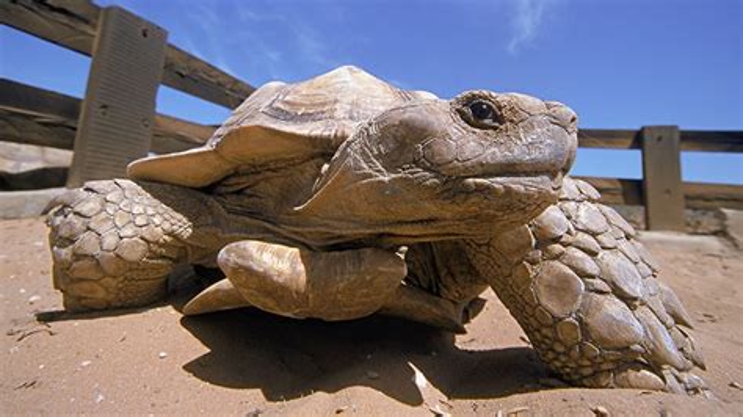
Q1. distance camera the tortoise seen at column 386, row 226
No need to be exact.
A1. That's 15 in.

